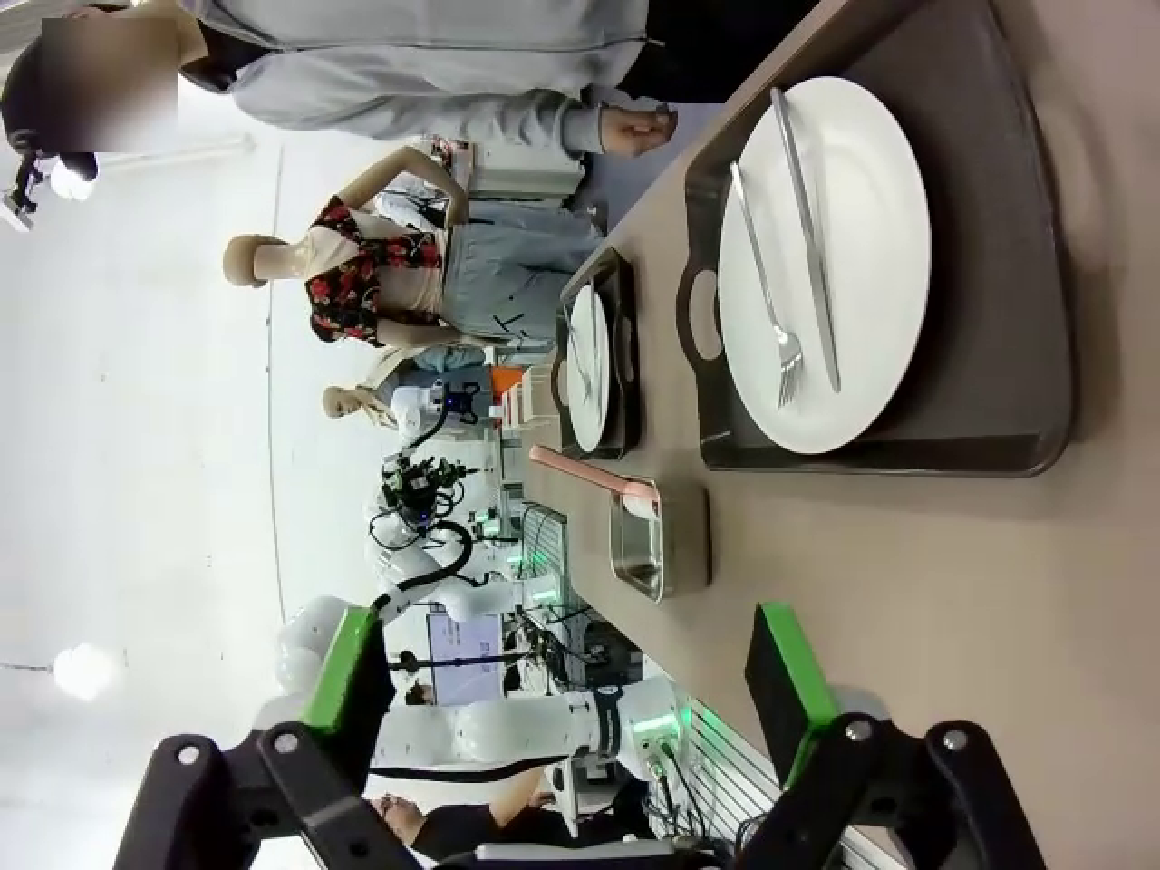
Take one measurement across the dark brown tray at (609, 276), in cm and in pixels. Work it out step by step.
Real span ≈ 28.5 cm
Edge pixels: (589, 270), (599, 456)
Span in the image = √((599 − 589)² + (456 − 270)²) = 186 px
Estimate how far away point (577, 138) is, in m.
0.934
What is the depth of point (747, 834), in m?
0.841
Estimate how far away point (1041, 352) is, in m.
0.259
